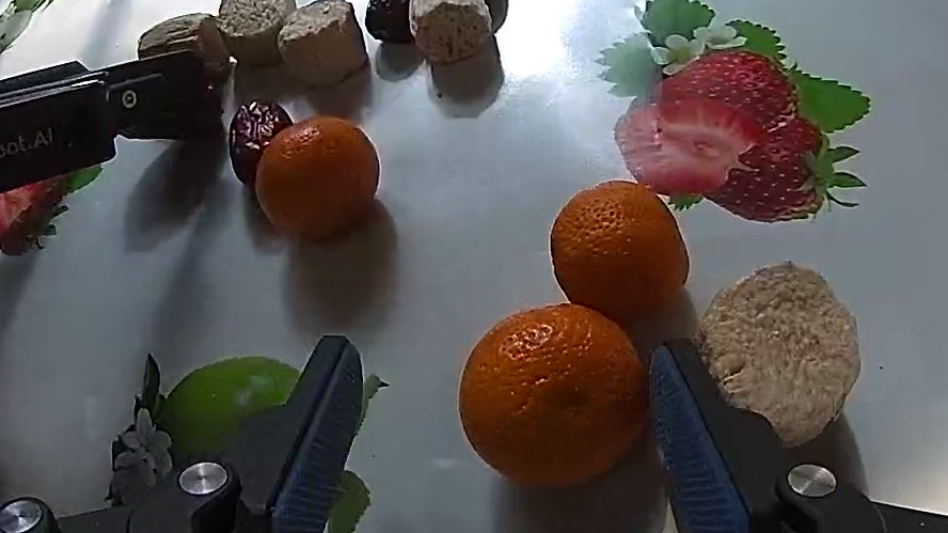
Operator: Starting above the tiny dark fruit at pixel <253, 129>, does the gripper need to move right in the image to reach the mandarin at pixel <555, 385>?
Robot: Yes.
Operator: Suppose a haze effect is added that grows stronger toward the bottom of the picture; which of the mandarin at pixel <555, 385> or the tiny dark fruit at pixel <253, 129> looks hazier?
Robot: The mandarin.
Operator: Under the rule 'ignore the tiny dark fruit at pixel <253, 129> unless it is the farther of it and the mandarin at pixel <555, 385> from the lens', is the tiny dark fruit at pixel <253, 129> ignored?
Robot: No.
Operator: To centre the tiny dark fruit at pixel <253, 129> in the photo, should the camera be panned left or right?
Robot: Left.
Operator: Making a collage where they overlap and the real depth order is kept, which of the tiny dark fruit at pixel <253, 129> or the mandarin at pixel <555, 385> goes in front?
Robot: The mandarin.
